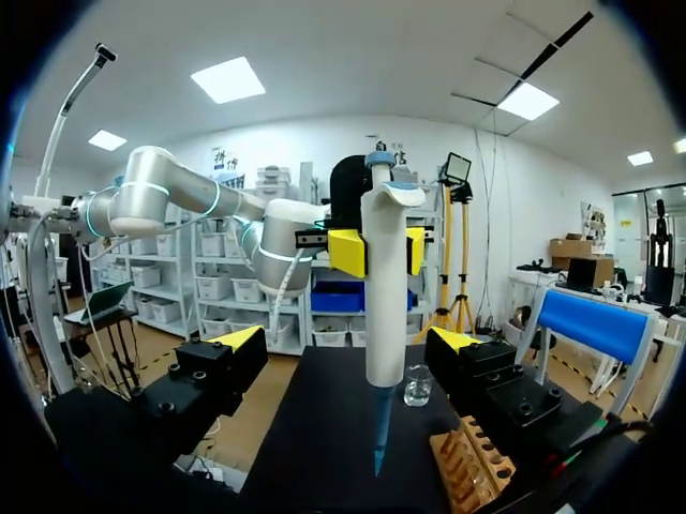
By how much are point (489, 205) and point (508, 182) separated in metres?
0.516

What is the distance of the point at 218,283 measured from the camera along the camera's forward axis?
1.886 meters

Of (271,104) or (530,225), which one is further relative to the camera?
(530,225)

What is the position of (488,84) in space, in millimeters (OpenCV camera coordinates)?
(1340, -1594, 1390)

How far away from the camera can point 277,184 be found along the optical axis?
1919 mm

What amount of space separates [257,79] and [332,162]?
1226 mm

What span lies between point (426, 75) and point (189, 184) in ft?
6.914

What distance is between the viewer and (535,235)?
233.2 cm

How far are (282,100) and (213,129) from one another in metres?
1.140

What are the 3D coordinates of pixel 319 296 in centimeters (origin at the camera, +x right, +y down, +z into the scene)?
(-22.3, 36.3, 179.5)

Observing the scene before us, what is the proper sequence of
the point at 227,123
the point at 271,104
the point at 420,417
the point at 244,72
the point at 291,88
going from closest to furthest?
the point at 420,417 → the point at 244,72 → the point at 291,88 → the point at 271,104 → the point at 227,123

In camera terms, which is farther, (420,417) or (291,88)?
(291,88)

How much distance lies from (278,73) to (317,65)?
376 millimetres

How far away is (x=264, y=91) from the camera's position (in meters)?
1.735

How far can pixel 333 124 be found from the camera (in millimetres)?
2339

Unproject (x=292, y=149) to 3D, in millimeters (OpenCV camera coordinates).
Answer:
(-636, -1166, 2357)

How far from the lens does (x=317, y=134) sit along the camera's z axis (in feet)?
7.698

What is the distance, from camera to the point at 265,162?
2.366 metres

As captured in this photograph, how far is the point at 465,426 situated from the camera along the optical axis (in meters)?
0.233

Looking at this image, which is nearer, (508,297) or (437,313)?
(437,313)

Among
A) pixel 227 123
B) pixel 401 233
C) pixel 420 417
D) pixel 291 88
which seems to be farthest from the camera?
pixel 227 123

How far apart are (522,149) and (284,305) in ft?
12.104

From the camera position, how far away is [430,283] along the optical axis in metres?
2.227
